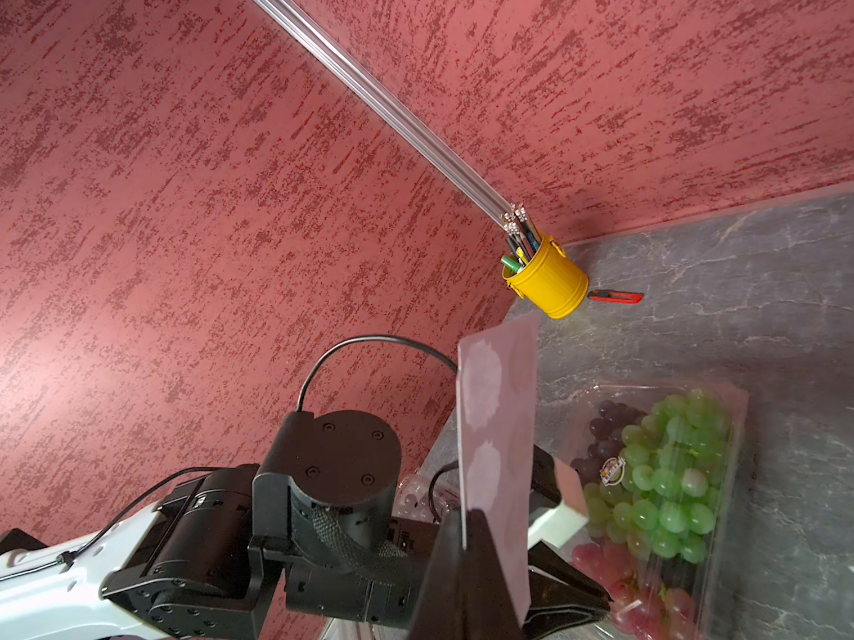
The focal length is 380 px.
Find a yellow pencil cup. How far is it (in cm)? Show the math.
Position in the image: (552, 281)
Opposite edges: (530, 261), (574, 309)
Span in the image = √((574 - 530)² + (309 - 261)²) = 65 px
Real span ≈ 11.2 cm
Distance = focal length · real span / span in the image = 380 · 11.2 / 65 = 65.5 cm
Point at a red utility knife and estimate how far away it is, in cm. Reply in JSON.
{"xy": [601, 295], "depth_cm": 59.0}
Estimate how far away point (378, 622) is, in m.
0.223
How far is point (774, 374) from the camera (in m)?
0.339
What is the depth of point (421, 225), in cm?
78.9
